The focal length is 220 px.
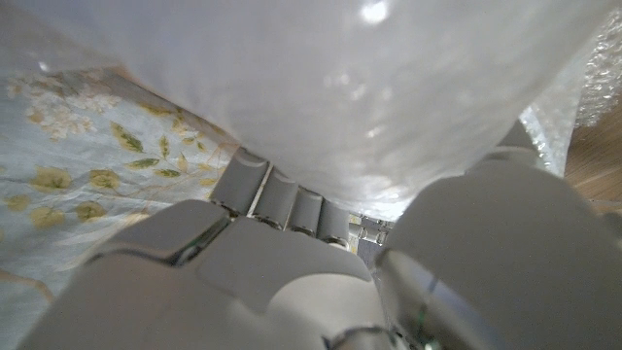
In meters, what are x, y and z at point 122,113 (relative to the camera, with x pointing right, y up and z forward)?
(-0.290, 0.097, 0.327)

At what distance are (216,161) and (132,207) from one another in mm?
154

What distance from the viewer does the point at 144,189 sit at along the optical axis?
353mm

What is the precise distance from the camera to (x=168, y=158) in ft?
1.25

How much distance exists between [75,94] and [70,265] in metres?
0.21

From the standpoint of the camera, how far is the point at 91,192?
307 millimetres

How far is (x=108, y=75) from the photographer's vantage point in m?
0.32

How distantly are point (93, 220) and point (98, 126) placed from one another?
0.12 m

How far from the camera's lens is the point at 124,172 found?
13.16 inches

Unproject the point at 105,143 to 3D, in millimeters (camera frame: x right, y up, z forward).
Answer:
(-305, 53, 315)

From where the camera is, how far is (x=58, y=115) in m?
0.28

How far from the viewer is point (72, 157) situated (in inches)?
11.45

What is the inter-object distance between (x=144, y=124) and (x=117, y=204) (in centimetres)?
12.1

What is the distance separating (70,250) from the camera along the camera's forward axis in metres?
0.29

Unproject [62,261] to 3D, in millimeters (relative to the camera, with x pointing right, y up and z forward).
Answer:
(-331, -95, 284)

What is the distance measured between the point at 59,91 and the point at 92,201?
5.37 inches

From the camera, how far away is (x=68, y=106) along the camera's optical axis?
0.28 m

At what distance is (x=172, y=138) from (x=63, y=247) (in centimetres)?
19.7
